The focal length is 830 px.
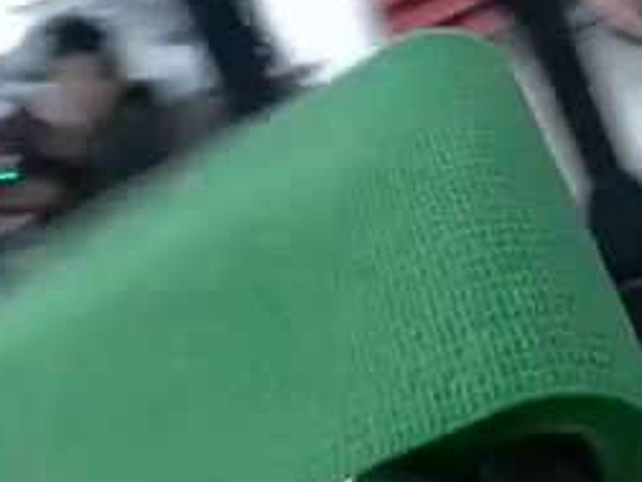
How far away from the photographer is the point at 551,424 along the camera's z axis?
0.093 m

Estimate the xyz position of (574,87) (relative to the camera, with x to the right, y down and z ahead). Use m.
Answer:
(0.190, -0.114, 0.617)

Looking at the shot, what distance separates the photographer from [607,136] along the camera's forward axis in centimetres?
62.3

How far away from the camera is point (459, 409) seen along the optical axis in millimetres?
92

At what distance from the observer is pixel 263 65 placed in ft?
1.716

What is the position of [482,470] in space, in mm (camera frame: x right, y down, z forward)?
(17, 24, 85)

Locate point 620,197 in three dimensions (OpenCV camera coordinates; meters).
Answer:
(0.230, -0.033, 0.623)

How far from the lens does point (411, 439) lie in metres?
0.092

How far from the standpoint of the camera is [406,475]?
0.274 feet

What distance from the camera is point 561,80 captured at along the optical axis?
0.617 metres

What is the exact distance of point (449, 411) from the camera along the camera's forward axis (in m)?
0.092

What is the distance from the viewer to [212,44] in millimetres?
517
